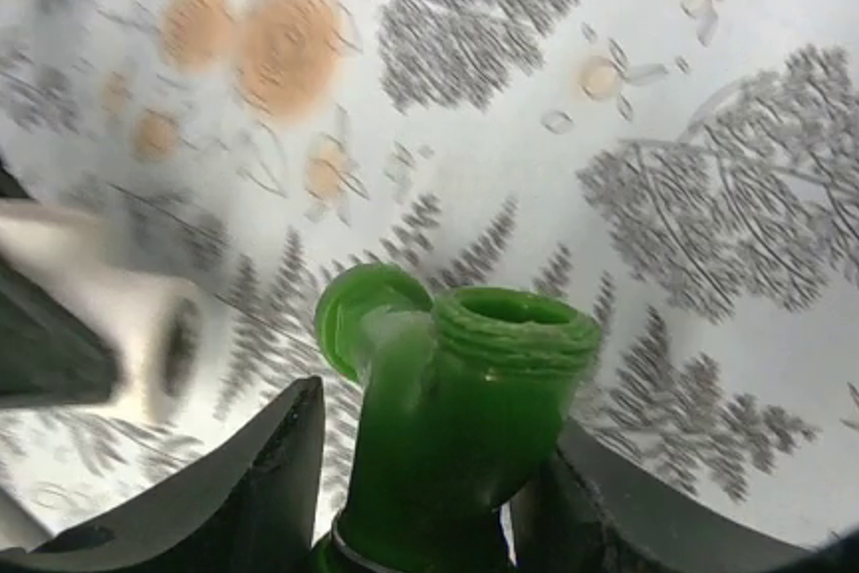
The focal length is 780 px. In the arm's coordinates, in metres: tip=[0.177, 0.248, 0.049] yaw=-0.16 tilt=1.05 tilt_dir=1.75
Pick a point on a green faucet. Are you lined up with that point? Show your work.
Green faucet: pixel (451, 393)
Going straight down, the gripper lands at: (506, 393)
Offset right in the picture ≈ 0.029 m, after correcting for the viewing angle (in raw pixels, the point is left of the landing spot)
Offset up in the picture ≈ 0.003 m
Picture right, in the arm's axes = (cos(yaw), sin(yaw)) = (cos(-0.16), sin(-0.16)) = (0.987, -0.159)
Picture up, in the arm's axes = (-sin(yaw), cos(yaw)) = (0.159, 0.987)
Move = offset right · picture right + offset up · picture up = 0.029 · (0.987, -0.159) + 0.003 · (0.159, 0.987) = (0.029, -0.002) m
Target = tip + move = (0.177, 0.248) + (0.029, -0.002) = (0.206, 0.246) m
Length of the move = √(0.029² + (-0.002)²) = 0.029 m
Lined up (within 0.02 m)? 0.029 ≥ 0.02, so no
